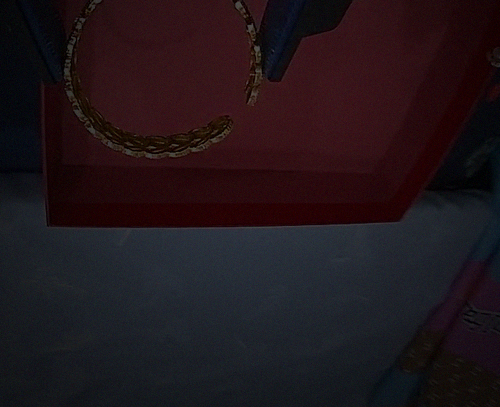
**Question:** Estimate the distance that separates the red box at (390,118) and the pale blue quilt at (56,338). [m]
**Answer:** 0.317 m.

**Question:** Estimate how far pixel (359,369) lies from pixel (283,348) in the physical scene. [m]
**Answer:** 0.203 m.

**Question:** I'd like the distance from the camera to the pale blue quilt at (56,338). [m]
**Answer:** 0.335 m.

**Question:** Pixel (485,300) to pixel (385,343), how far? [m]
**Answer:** 0.144 m.

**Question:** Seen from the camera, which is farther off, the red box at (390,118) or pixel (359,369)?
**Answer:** Pixel (359,369).

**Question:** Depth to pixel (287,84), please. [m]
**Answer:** 0.255 m.

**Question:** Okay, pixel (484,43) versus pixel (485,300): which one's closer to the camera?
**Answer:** Pixel (484,43).

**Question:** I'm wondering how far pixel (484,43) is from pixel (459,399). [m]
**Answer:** 0.497 m.

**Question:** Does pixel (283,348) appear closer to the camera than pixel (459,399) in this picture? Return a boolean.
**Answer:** True

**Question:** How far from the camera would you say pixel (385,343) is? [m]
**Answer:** 0.525 m.

